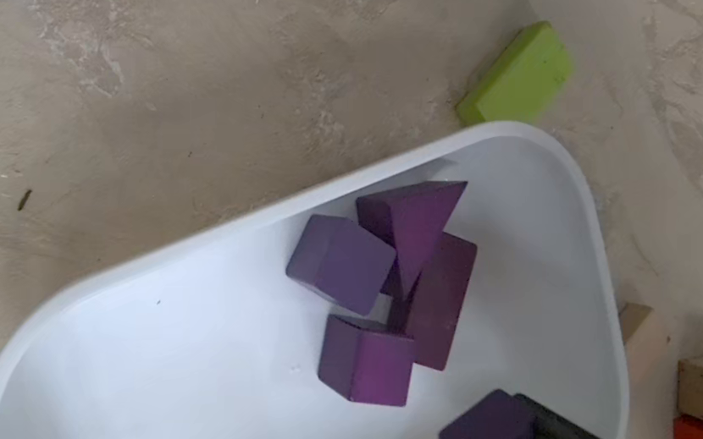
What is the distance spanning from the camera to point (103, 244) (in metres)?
0.21

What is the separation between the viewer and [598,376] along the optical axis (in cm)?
27.3

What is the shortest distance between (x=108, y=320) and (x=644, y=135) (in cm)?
30.4

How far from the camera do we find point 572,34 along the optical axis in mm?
326

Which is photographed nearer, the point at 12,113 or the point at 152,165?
the point at 12,113

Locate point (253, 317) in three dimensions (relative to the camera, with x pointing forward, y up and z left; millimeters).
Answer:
(245, -40, 45)

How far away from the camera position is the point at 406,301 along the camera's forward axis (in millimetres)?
274

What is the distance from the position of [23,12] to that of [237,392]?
6.65 inches

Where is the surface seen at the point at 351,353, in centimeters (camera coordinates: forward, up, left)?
(24.5, -5.3, 0.2)

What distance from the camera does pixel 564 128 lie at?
0.33 metres

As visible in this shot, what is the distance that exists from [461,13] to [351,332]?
155mm

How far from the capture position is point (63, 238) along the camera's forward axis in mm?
206

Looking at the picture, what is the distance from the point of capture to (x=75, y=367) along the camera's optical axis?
208 millimetres

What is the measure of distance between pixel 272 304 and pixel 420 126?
0.11 metres

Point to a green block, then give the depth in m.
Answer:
(517,76), 0.293 m

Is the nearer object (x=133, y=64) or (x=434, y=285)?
(x=133, y=64)

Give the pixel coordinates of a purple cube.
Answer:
(494, 428)

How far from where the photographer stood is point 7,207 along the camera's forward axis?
0.642 feet
